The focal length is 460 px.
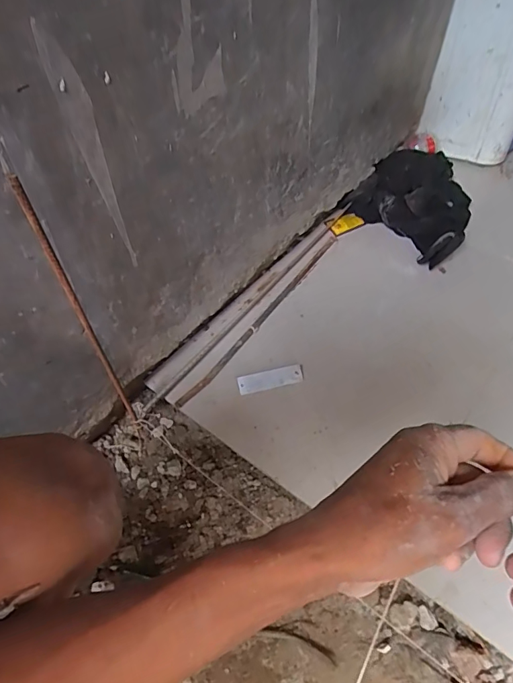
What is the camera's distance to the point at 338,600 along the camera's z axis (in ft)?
1.903

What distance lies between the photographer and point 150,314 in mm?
600

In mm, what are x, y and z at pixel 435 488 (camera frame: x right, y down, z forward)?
(92, 76, 239)

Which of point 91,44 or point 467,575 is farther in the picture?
point 467,575

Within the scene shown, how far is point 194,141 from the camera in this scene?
505 millimetres

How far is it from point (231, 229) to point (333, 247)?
295 millimetres

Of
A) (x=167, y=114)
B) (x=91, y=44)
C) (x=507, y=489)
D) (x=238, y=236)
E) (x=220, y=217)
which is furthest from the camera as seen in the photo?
(x=238, y=236)

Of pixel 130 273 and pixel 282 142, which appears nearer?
pixel 130 273

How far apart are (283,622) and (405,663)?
0.148 metres

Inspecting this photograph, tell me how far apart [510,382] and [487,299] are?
0.164 metres

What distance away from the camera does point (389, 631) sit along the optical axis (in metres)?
0.557

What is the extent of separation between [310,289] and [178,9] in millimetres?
494

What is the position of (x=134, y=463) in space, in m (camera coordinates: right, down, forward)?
(-0.182, 0.182, 0.692)

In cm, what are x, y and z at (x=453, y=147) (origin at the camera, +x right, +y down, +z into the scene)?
(43.7, -42.9, 102.6)

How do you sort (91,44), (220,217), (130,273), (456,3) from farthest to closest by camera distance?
1. (456,3)
2. (220,217)
3. (130,273)
4. (91,44)

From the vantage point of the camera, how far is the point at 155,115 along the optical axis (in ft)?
1.468

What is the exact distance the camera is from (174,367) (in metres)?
0.726

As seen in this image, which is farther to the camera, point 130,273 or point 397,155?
point 397,155

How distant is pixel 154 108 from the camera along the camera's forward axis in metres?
0.442

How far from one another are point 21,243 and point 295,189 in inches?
17.97

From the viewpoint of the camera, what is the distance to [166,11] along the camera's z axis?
1.290 ft

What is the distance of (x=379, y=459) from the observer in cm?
25.7

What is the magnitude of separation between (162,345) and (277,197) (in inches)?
11.16
